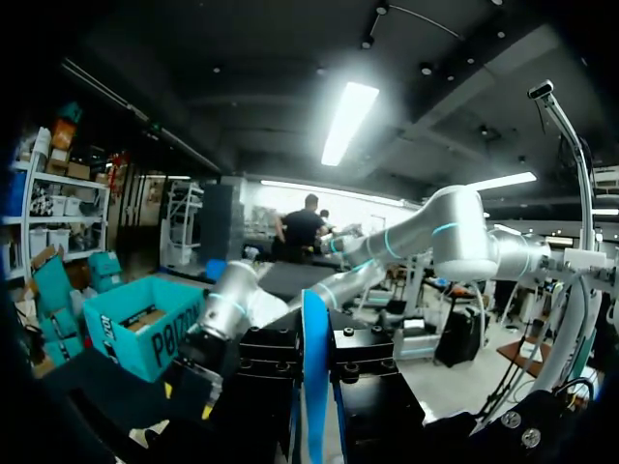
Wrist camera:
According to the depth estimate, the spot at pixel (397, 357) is 1.62 m from the camera.
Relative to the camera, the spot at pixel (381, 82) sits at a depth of 2.03 m.
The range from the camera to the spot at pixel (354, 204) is 6.12 m.
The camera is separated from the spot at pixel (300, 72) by 2.11 m.
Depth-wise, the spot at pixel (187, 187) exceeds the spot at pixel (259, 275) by 2.03 m.
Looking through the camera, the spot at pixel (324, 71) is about 2.02 m away.
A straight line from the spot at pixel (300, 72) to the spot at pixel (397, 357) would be 3.59 m long.
